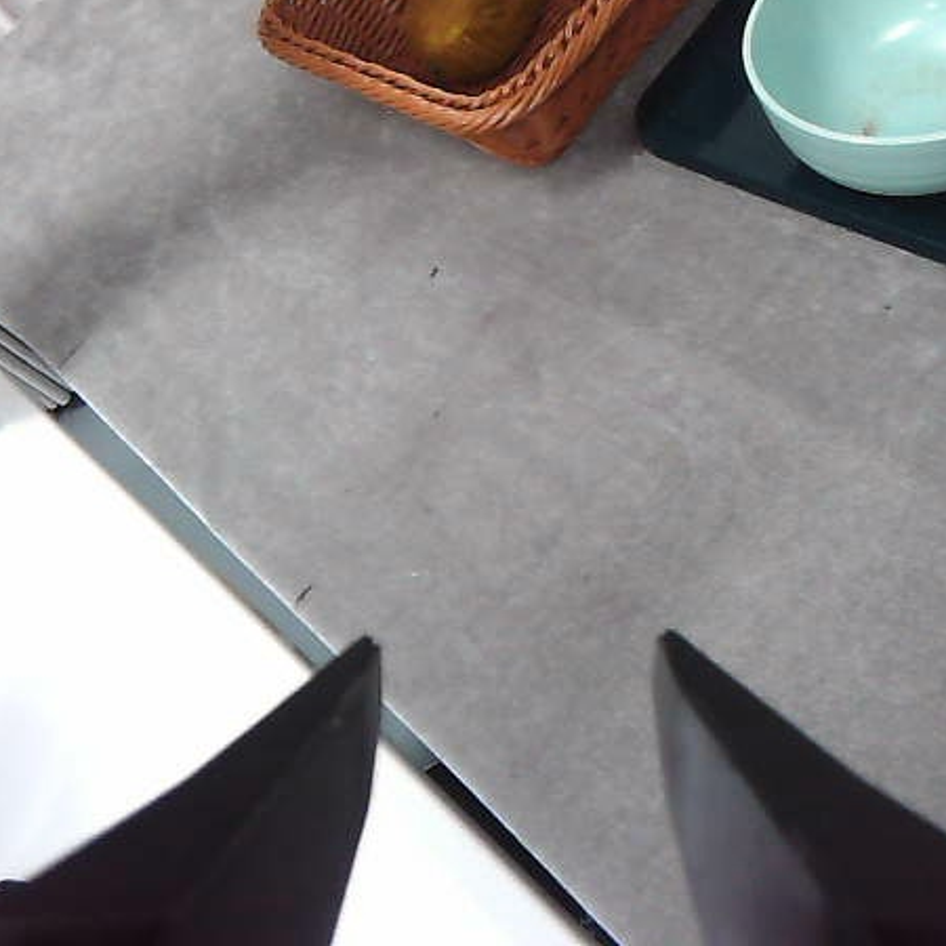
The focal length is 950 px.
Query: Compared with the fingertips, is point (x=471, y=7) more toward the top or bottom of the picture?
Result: Point (x=471, y=7) is nearer the top of the picture than the fingertips.
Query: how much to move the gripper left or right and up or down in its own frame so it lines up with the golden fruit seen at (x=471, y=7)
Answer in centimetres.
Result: You'd move 1.9 cm left and 9.9 cm up.
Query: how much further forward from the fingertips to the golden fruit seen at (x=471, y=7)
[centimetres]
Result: That'd be 37.4 cm.
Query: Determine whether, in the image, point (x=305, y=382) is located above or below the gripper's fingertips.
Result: In the image, point (x=305, y=382) is above the gripper's fingertips.
